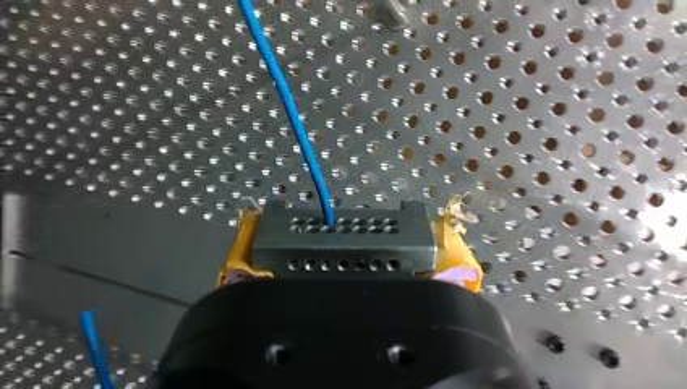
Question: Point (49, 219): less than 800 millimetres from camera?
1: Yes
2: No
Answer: 1

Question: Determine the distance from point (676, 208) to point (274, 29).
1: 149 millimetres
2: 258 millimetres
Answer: 2

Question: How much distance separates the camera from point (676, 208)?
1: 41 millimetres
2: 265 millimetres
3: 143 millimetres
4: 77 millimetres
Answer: 2

